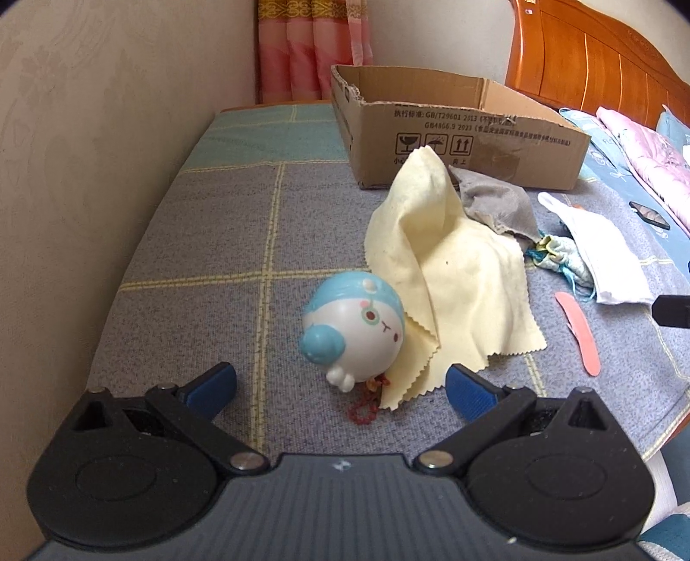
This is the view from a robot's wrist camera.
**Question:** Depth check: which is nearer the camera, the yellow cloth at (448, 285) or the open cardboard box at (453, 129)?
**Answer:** The yellow cloth, by the look of it.

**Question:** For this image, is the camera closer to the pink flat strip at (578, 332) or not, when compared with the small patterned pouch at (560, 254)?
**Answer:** Yes

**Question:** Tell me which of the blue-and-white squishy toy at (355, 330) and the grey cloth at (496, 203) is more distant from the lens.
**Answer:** It's the grey cloth.

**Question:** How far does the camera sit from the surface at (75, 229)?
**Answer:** It's 15.7cm away.

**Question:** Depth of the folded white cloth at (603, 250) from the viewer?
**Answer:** It's roughly 19.6cm from the lens.

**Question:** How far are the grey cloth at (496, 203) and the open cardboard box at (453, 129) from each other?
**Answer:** 7.3cm or so.

